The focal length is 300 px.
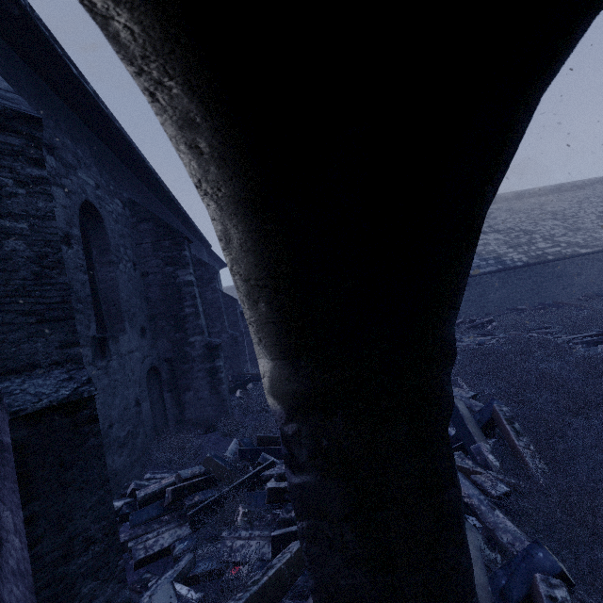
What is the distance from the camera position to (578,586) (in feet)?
6.59

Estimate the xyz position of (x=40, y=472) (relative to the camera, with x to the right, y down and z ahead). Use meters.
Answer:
(-2.14, 1.40, 2.47)

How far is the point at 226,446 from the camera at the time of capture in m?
6.52

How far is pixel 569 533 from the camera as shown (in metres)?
2.38

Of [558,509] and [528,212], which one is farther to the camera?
[528,212]

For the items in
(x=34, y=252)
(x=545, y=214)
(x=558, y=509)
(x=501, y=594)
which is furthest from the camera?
(x=545, y=214)

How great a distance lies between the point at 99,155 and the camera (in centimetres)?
661

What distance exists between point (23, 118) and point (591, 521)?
6.28 metres

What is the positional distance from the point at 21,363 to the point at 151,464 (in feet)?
15.1

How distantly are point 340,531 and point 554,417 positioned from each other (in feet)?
14.3

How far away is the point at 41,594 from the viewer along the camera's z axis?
7.64 feet

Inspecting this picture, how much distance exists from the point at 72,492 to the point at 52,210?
8.78 feet

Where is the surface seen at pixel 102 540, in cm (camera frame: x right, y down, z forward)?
(-178, 213, 269)

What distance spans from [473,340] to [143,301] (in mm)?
11578

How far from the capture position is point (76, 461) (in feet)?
8.76

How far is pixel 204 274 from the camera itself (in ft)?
39.1

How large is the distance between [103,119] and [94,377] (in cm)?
505

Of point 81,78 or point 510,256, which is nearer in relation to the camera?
point 81,78

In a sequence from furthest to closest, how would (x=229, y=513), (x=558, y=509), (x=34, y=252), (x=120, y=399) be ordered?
(x=120, y=399) > (x=229, y=513) > (x=34, y=252) > (x=558, y=509)

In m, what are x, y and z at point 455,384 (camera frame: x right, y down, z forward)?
(3.21, 1.74, 6.28)

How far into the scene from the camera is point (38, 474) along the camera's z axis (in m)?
2.46

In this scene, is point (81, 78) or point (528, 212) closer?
point (81, 78)

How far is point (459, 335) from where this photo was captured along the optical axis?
44.2ft
